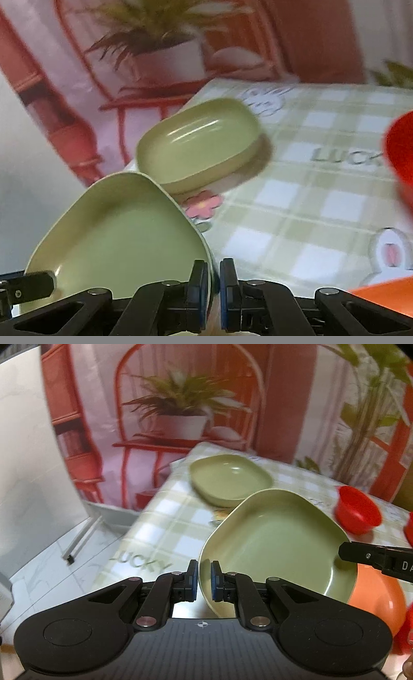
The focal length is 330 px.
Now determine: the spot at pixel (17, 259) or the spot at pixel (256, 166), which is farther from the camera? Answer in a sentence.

Comparing how far the spot at pixel (17, 259) and the spot at pixel (256, 166) are from the camera, the farther is the spot at pixel (17, 259).

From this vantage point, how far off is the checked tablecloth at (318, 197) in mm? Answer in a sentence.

The scene depth at the checked tablecloth at (318, 197) is 291 mm.

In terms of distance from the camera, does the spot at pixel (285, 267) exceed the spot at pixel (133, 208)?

yes

